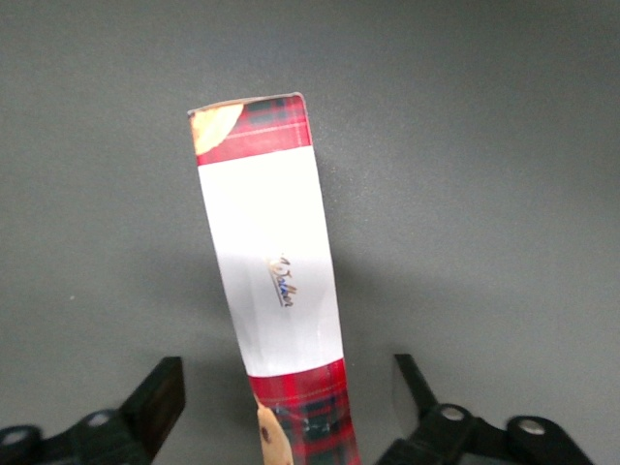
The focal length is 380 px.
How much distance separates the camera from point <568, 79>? Around 20.9 centimetres
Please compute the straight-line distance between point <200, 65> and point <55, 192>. Around 11.1 centimetres
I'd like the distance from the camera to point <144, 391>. Around 12.1 centimetres
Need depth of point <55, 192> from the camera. Around 21.6 centimetres
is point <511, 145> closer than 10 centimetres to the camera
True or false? False
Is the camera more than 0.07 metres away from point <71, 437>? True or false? True
